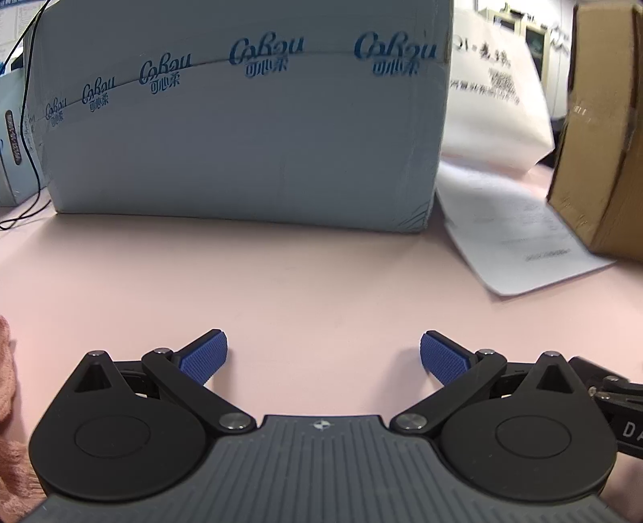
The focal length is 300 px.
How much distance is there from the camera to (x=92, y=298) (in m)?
0.18

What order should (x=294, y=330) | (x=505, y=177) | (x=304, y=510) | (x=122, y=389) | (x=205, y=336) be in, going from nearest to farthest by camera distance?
(x=304, y=510), (x=122, y=389), (x=205, y=336), (x=294, y=330), (x=505, y=177)

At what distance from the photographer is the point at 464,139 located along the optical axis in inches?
14.62

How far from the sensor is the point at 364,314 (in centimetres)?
17.4

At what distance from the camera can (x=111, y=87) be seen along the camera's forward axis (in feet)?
0.61

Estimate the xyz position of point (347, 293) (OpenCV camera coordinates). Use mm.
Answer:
(16, 20, 189)

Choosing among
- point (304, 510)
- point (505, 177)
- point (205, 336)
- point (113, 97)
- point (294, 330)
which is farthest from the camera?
point (505, 177)

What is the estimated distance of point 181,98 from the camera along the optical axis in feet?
0.63

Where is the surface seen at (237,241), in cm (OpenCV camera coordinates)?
(-7.0, -1.6, 23.7)

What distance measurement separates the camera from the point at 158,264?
0.699 ft

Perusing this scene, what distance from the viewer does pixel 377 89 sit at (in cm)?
17.4

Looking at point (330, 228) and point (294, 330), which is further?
point (330, 228)

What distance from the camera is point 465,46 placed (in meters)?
0.34

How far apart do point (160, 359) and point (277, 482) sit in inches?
2.50

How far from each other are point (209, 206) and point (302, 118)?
116 mm

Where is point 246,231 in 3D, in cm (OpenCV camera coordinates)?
(-6.5, -2.6, 24.9)

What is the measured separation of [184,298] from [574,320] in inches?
10.85

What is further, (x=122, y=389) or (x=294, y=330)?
(x=294, y=330)

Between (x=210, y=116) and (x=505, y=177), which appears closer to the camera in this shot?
(x=210, y=116)

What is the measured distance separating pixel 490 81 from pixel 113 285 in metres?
0.53

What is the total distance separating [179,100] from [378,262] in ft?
0.66

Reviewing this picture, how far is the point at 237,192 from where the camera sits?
24.0 centimetres

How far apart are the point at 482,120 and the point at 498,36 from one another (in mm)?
205
